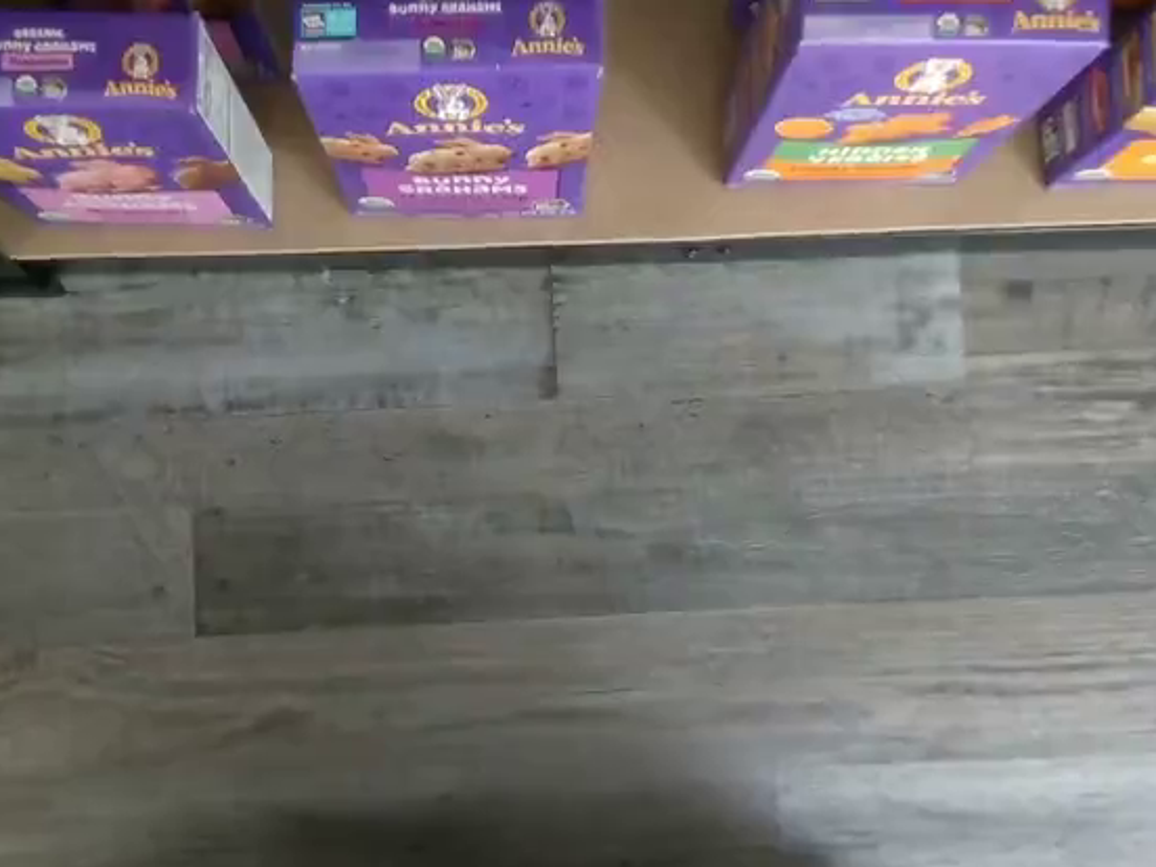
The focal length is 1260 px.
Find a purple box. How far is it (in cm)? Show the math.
Pixel: (451, 105)
Endpoints: (308, 108), (595, 108)
Apparent size = 595 − 308 = 287 px
Real size ≈ 13.5 cm
Distance = focal length × real size / apparent size = 1260 × 13.5 / 287 = 59.3 cm
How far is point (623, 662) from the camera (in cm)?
80.3
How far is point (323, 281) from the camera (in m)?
0.83
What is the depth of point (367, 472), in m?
0.82
